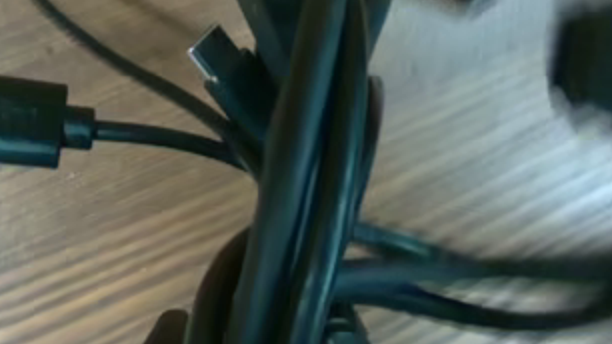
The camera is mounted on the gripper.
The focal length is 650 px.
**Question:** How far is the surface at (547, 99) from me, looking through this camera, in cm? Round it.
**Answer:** 26

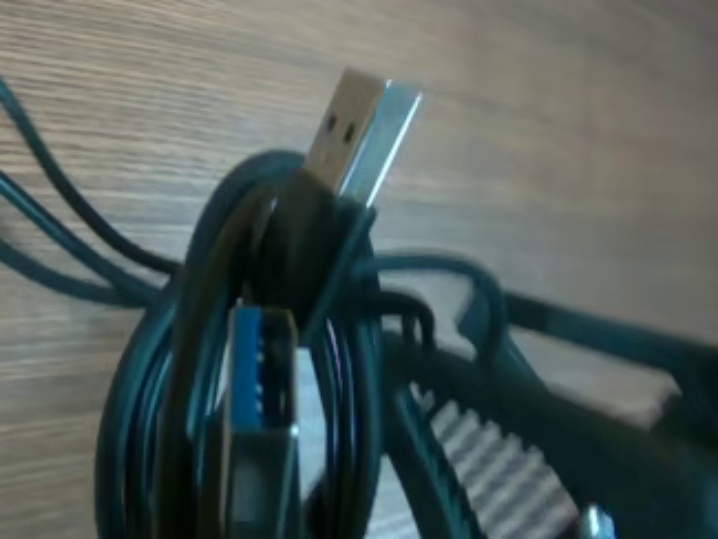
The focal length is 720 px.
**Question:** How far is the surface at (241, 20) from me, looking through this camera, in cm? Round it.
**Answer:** 28

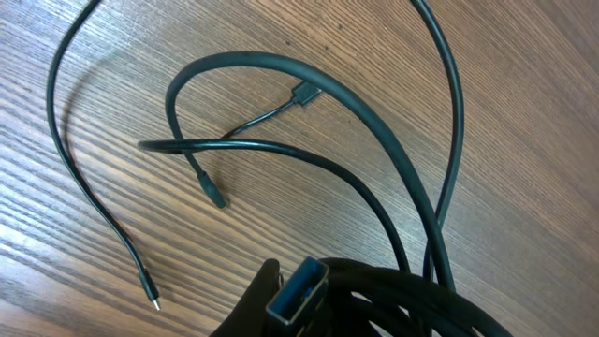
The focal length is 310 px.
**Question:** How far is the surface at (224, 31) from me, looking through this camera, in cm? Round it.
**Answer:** 20

